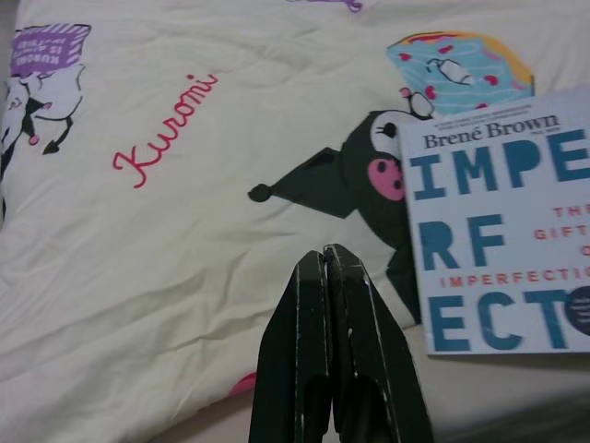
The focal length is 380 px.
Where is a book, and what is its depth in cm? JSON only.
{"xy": [496, 177], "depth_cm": 30.0}
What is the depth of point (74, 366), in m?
0.253
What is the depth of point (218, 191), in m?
0.308
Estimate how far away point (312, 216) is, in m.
0.295
